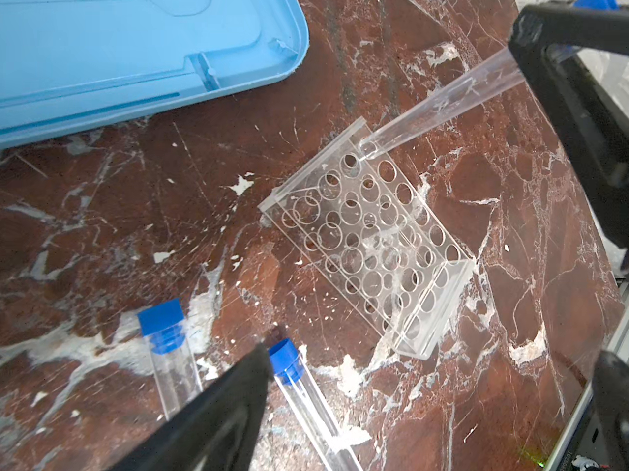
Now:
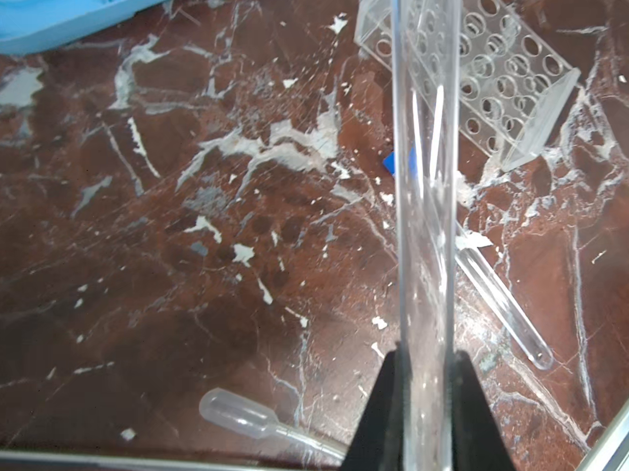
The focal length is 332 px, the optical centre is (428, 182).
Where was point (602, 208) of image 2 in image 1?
[478, 380]
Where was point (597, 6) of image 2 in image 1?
[494, 179]
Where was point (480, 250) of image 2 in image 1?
[354, 450]
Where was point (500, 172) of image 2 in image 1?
[391, 352]
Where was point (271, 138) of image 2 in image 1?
[118, 332]
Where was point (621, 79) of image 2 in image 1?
[506, 248]
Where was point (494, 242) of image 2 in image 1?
[373, 436]
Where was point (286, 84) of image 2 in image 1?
[158, 258]
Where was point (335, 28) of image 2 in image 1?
[237, 189]
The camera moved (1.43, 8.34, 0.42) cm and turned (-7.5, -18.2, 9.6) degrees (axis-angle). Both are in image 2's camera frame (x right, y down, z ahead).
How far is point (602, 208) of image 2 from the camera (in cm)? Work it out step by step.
Same point in image 1: (478, 380)
Lens distortion: small, but non-square pixels can throw off triangulation
Depth ~ 25.9 cm
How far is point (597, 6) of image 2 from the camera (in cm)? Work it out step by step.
Same point in image 1: (494, 179)
Lens distortion: small, but non-square pixels can throw off triangulation
Depth ~ 30.0 cm
